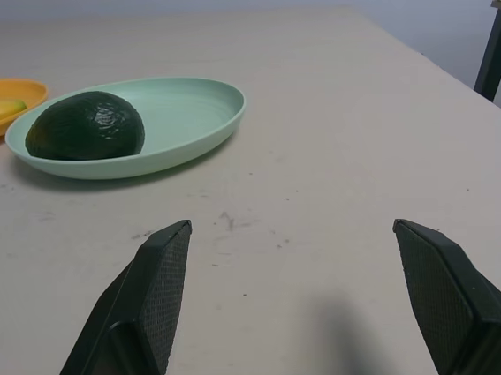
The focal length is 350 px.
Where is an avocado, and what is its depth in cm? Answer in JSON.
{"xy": [93, 125], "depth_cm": 23.5}
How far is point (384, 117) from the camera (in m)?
0.327
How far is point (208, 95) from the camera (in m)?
0.360
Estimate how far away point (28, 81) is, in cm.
39.5
